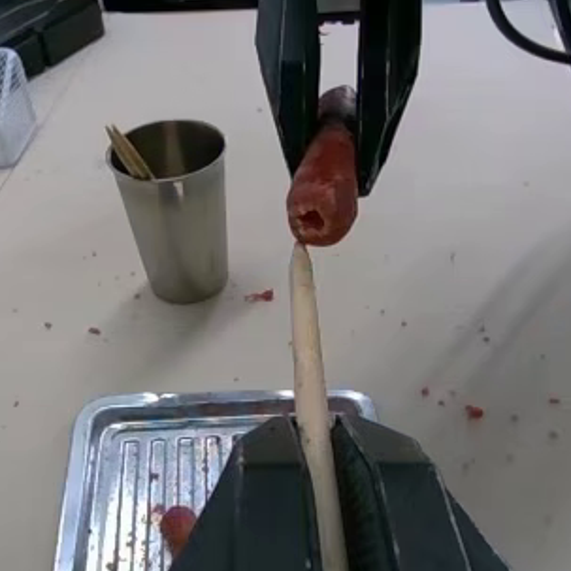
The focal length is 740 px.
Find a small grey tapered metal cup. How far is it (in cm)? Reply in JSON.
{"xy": [174, 212], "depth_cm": 36.3}
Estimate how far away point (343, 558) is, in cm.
7.7
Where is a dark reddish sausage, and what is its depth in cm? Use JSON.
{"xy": [325, 193], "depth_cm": 15.2}
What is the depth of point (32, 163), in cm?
53.3
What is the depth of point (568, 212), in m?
0.435
